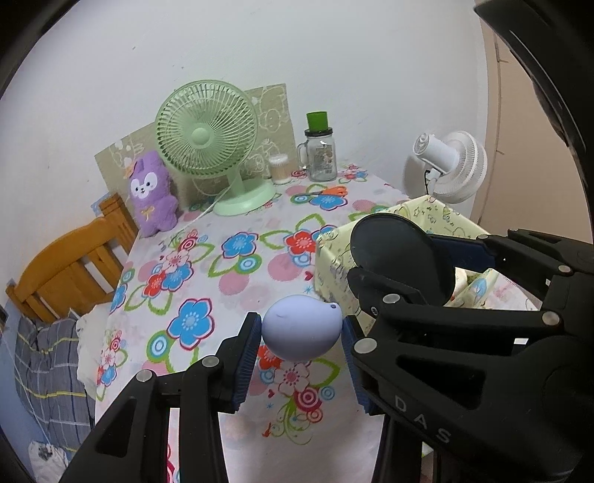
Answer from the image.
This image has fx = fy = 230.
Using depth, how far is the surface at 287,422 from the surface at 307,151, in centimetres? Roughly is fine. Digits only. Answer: 57
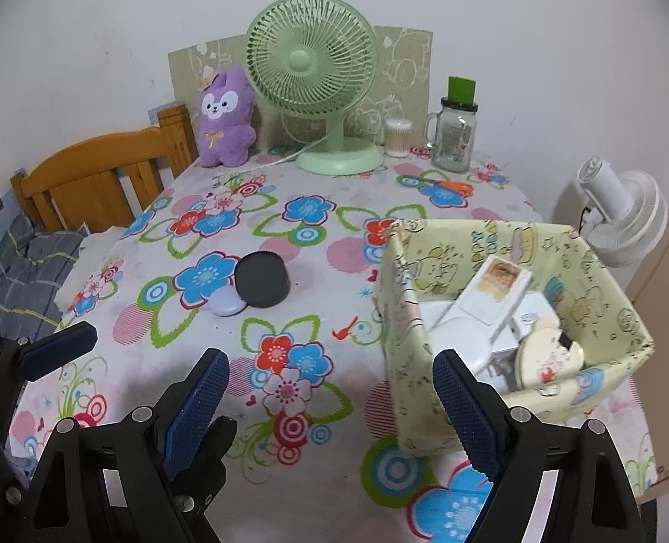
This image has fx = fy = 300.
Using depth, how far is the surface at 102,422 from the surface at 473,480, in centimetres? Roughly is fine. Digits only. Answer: 32
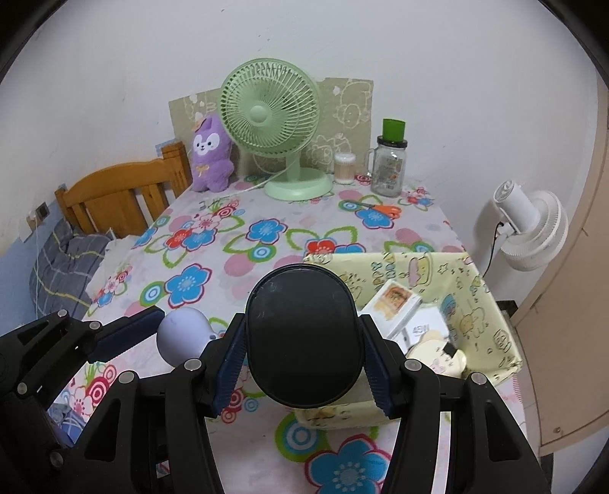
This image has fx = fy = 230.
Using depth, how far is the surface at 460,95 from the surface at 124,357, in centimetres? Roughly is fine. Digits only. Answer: 93
